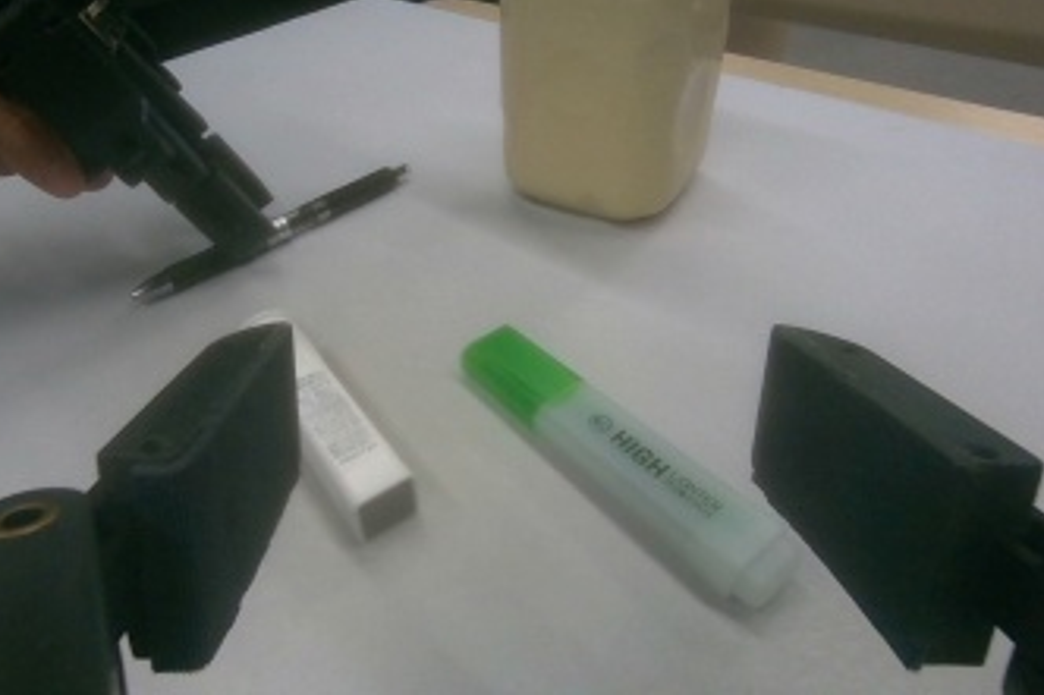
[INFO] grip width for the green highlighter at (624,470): 27 millimeters
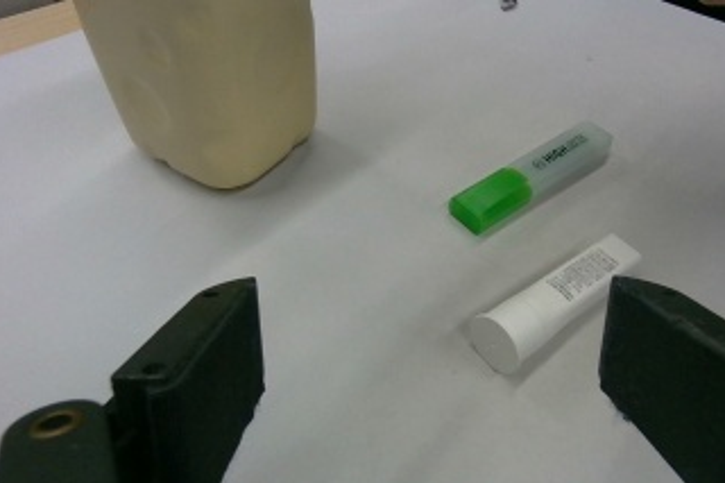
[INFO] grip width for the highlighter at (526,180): 27 millimeters
